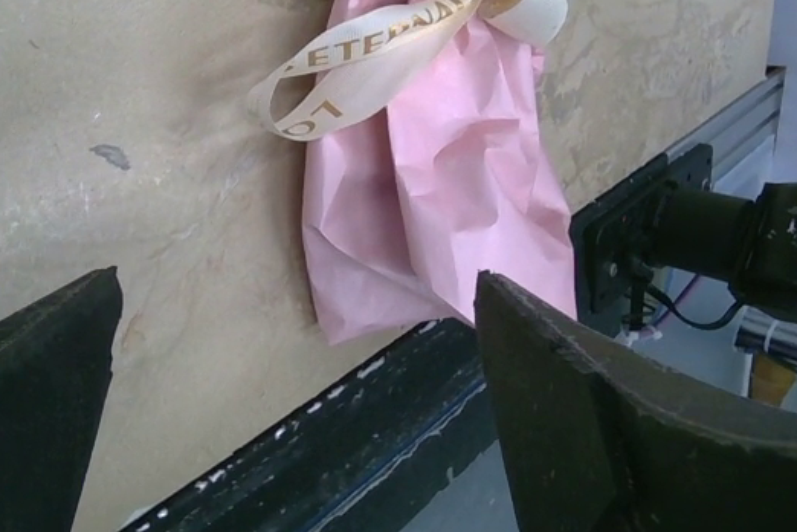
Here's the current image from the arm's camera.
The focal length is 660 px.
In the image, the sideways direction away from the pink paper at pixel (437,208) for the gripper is left.
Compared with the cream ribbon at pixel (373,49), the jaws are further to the left in the image.
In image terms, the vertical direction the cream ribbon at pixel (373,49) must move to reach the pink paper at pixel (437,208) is down.
